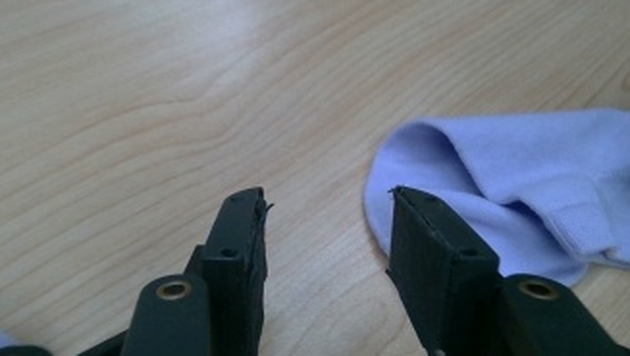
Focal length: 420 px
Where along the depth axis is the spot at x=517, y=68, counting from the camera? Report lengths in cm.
About 21.6 centimetres.
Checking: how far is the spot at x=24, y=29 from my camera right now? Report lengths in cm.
About 20.4 centimetres.
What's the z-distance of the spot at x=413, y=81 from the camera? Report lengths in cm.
About 20.4 centimetres.
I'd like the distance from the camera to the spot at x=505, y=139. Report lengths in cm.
About 16.5 centimetres.
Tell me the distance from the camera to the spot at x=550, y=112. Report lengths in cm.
About 20.0 centimetres.
